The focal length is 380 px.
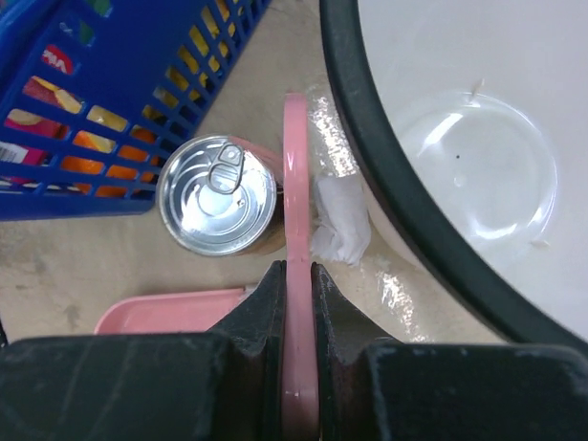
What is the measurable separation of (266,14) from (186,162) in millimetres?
196

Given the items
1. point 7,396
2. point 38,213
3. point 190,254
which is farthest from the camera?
point 190,254

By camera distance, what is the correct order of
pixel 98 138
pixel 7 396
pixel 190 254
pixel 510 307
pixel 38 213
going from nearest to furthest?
pixel 7 396 → pixel 510 307 → pixel 38 213 → pixel 98 138 → pixel 190 254

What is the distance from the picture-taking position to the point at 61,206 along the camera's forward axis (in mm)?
224

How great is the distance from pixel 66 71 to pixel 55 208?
0.083 m

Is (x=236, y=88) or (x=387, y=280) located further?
(x=236, y=88)

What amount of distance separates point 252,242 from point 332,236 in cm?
11.3

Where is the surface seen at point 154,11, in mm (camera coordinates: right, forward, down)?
(-76, 205, -113)

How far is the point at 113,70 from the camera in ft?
0.651

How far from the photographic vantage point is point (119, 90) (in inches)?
8.36

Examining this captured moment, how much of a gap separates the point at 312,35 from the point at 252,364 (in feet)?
1.141

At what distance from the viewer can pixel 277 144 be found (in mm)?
333

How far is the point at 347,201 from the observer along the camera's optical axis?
301 mm

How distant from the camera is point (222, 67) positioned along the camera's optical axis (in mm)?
315

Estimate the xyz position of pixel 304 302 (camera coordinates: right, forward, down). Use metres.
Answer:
(0.003, 0.106, 0.023)

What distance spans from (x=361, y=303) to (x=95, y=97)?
237 millimetres

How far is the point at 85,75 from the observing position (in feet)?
0.597

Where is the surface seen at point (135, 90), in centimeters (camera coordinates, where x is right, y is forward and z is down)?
(-9.4, 22.4, -7.7)

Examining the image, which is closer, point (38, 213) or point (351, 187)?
point (38, 213)

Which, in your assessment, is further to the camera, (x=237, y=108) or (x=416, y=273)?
(x=237, y=108)

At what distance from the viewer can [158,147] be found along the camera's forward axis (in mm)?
281

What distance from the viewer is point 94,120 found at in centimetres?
21.7

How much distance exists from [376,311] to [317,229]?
84mm
